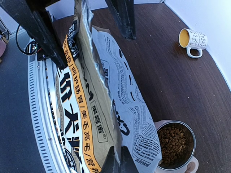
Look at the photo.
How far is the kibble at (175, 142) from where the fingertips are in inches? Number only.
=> 10.0
